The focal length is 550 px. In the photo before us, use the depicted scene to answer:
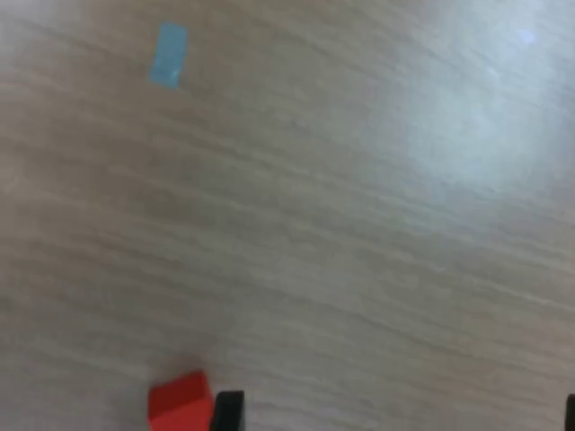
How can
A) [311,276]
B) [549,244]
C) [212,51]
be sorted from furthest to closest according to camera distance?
[549,244]
[311,276]
[212,51]

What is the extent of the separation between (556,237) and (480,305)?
5.1 cm

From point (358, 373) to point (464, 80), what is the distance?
145mm

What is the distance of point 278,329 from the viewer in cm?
25.0

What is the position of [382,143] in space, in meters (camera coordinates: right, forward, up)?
(0.043, 0.245, 0.033)

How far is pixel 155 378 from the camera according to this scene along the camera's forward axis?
0.242 meters

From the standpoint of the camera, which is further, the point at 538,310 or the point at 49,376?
the point at 538,310

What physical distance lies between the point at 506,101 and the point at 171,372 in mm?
195

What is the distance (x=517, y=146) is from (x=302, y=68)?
0.111 meters

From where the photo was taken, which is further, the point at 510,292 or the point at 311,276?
the point at 510,292

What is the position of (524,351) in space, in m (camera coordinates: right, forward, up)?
(0.122, 0.285, -0.069)

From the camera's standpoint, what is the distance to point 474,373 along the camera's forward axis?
0.281 m

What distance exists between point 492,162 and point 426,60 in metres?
0.058

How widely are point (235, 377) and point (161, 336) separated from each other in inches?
1.56

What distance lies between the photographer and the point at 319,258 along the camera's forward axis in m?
0.249

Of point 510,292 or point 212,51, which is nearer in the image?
point 212,51

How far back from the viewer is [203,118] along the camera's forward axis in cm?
22.5

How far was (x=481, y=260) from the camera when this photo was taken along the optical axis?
0.268m

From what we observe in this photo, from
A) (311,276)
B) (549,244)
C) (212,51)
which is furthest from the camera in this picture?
(549,244)

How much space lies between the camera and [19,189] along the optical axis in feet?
0.707

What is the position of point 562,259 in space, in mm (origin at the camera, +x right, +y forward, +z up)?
(139, 279, -21)

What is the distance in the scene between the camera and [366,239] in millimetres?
252

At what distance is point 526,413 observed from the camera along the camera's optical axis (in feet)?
0.962
